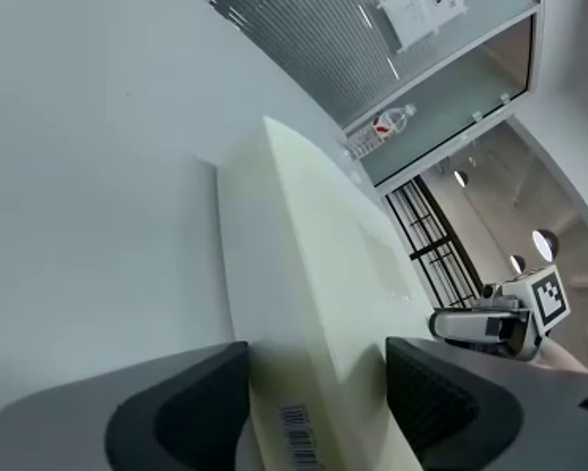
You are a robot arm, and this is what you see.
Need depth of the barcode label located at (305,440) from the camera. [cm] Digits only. 7.3
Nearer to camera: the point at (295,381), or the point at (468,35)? point at (295,381)
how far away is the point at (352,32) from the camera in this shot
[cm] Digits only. 91.3
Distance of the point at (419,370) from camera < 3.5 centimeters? Nope
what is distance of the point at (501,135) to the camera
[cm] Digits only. 251.5
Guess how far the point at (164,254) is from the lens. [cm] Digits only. 11.0
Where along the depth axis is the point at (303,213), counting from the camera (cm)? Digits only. 10.7
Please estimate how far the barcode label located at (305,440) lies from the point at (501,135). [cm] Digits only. 411.4
